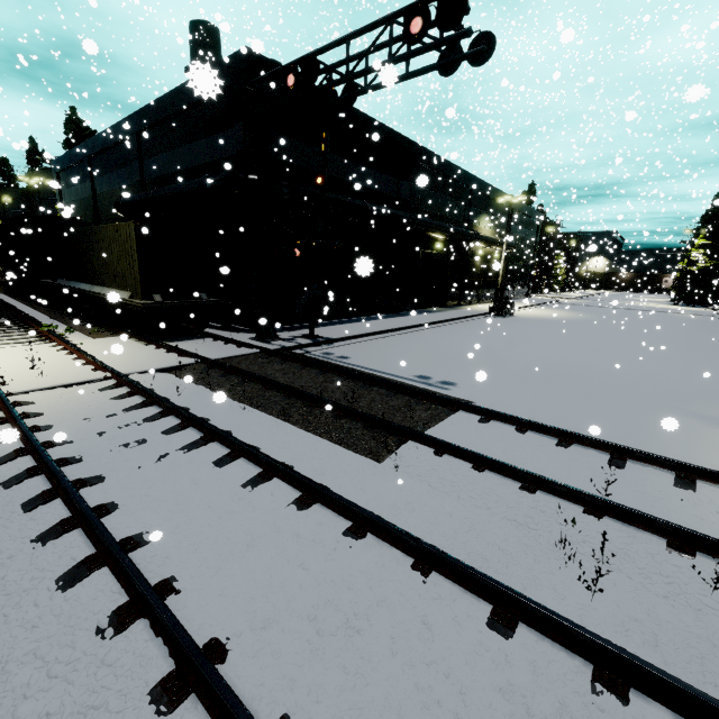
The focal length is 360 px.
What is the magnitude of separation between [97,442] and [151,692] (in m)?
4.56

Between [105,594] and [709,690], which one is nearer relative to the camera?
[709,690]

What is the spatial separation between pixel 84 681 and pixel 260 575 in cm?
139

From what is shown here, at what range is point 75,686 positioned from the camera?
261 cm

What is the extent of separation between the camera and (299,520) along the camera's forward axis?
4332mm

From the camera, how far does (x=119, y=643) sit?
287cm

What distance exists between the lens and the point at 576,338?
63.8 ft

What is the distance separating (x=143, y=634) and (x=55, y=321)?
19.2 metres

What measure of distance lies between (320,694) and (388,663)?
0.56 meters

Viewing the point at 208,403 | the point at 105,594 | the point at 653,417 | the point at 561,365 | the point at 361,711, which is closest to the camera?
the point at 361,711

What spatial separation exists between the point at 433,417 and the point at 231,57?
53.1ft

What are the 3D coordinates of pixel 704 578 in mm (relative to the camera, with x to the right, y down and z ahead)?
(3634, 2298, 3781)

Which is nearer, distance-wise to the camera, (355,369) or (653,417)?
(653,417)

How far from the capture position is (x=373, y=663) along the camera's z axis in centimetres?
281

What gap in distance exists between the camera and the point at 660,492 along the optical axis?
5312mm

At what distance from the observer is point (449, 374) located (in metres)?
11.5

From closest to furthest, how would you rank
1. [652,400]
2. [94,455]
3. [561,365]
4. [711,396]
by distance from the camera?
[94,455]
[652,400]
[711,396]
[561,365]

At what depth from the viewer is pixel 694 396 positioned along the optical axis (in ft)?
34.2

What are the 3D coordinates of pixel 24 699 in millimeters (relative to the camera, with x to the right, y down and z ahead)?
(-2383, 2415, 2555)

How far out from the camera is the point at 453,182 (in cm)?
2830

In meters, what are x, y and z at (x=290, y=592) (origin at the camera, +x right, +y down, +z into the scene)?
(-0.65, 2.19, 3.38)

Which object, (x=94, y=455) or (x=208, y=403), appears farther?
(x=208, y=403)

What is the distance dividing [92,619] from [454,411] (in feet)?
22.1
